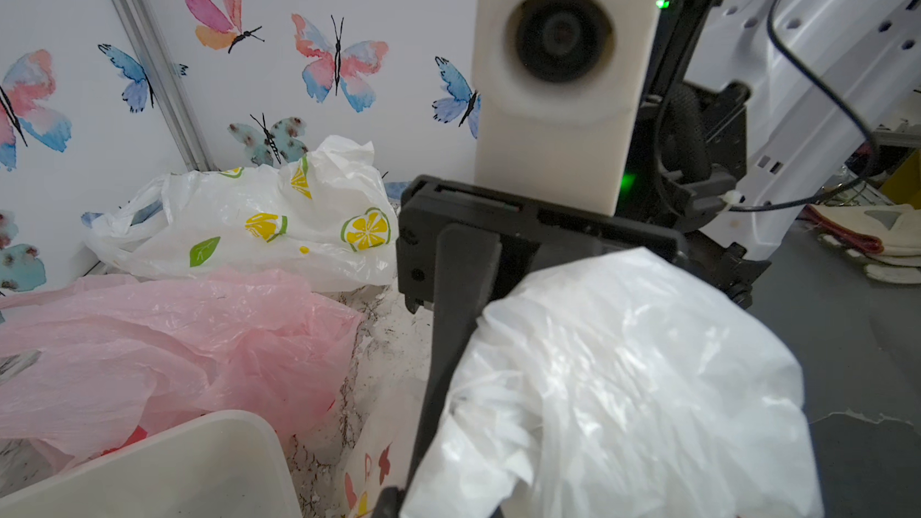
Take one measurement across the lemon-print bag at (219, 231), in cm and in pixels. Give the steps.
True span: about 38.8 cm
Opposite edges: (93, 251), (390, 205)
Span in the image = sqrt((390 - 93)^2 + (251 - 205)^2) = 301 px
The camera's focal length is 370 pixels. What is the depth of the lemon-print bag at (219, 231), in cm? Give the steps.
Depth = focal length * true span / span in the image = 370 * 38.8 / 301 = 47.7 cm
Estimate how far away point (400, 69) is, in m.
0.586
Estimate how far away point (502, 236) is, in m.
0.118
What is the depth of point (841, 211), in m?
0.654
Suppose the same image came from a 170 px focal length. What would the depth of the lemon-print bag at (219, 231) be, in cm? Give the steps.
Depth = focal length * true span / span in the image = 170 * 38.8 / 301 = 21.9 cm
